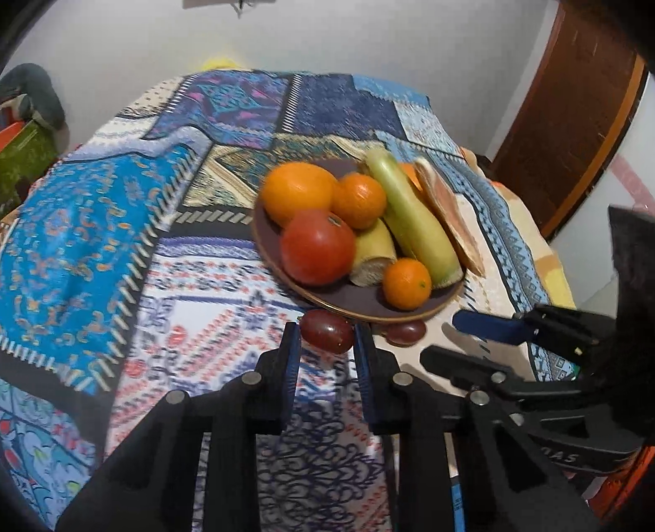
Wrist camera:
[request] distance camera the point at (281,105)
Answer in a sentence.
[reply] I'd say 0.370 meters.
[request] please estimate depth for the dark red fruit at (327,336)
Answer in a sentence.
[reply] The depth is 0.118 meters.
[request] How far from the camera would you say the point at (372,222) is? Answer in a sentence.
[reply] The depth is 0.169 meters.
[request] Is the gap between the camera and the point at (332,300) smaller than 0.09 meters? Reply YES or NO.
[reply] NO
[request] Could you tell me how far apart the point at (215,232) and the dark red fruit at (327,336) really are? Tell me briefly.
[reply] Estimated: 0.131 meters.
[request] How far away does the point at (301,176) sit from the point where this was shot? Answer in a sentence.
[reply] Its depth is about 0.178 meters.
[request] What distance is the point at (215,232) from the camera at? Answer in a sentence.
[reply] It's 0.191 meters away.
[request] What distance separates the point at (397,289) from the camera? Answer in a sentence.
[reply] It's 0.155 meters away.
